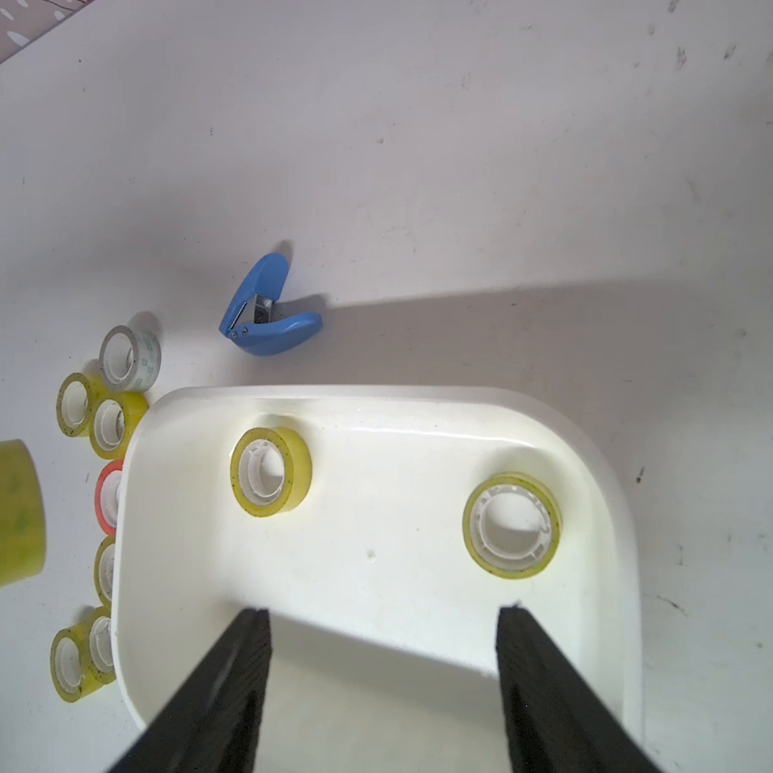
- Is the blue punch less than 33 cm from where the fingers end? Write 1 for yes and 0 for no.
- 1
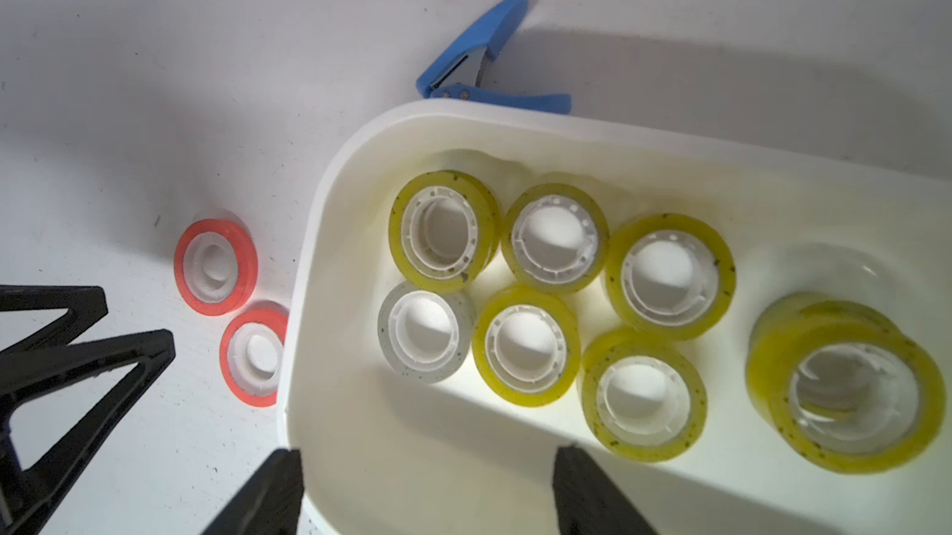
- Is the blue clip less than 12 cm from where the fingers end? Write 1 for yes and 0 for no.
- 0
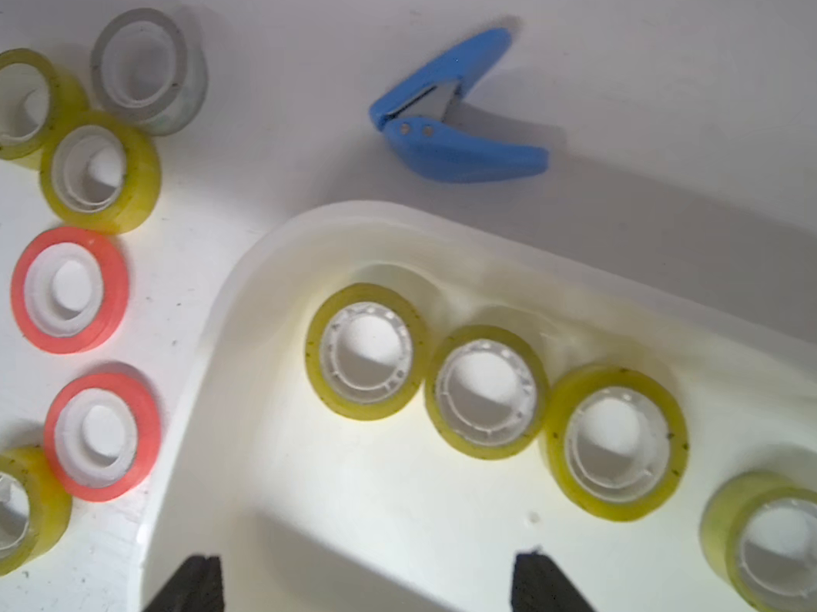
- Is the yellow roll located at (x=8, y=506) less than 9 cm from where the fingers end? Write 1 for yes and 0 for no.
- 0
